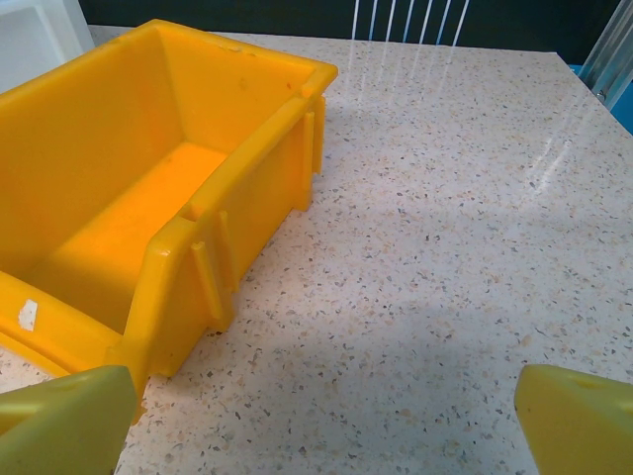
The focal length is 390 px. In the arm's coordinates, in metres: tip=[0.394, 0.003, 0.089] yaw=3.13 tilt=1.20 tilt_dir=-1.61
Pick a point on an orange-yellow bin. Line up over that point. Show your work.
Orange-yellow bin: pixel (148, 198)
Where the gripper would land: (308, 464)
Error right in the image ≈ -0.102 m
Error up in the image ≈ 0.142 m
Image right, in the arm's axes = (cos(yaw), sin(yaw)) = (cos(3.13), sin(3.13)) = (-1.000, 0.012)
Image up, in the arm's axes = (-sin(yaw), cos(yaw)) = (-0.012, -1.000)
Move = error right × image right + error up × image up = -0.102 × (-1.000, 0.012) + 0.142 × (-0.012, -1.000) = (0.100, -0.143) m
New position = tip + move = (0.394, 0.003) + (0.100, -0.143) = (0.494, -0.140) m
Length of the move = √(0.100² + (-0.143)²) = 0.174 m
Lined up before the move (within 0.02 m)? 0.174 ≥ 0.02, so no
